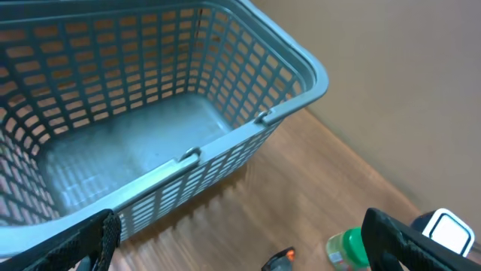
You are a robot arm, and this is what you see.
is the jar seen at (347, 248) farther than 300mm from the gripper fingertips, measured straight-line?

yep

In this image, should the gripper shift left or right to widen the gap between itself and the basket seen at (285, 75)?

left

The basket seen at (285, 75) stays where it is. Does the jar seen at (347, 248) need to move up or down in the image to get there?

up

